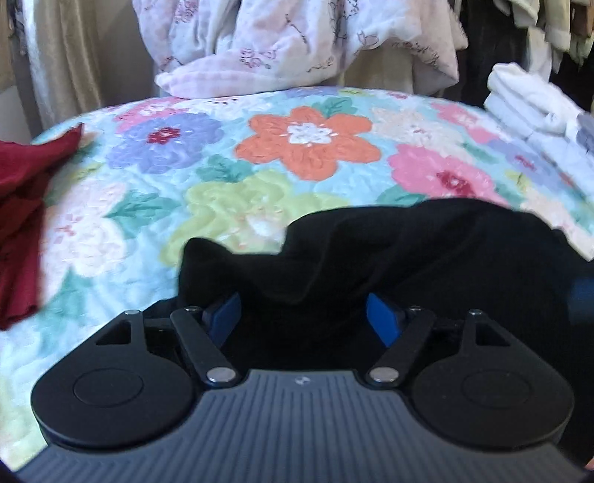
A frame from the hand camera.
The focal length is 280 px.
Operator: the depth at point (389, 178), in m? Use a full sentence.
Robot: Point (389, 178) is at a depth of 0.260 m.
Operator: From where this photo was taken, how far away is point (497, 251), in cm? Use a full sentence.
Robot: Along the camera's viewing axis, point (497, 251) is 16.0 cm out.
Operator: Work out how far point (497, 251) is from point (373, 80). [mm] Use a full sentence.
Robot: In the real scene, point (497, 251) and point (373, 80) are separated by 697 mm, point to point.
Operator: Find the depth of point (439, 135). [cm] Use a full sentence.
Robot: The depth of point (439, 135) is 35.8 cm.
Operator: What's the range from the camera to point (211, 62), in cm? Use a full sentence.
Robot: The distance from the camera to point (211, 62) is 40.6 cm.
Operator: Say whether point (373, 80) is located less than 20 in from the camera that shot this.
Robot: no
